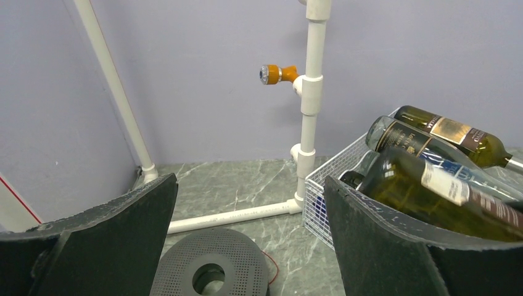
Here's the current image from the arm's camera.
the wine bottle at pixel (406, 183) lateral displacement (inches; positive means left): -6.0
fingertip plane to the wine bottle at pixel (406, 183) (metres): 0.064
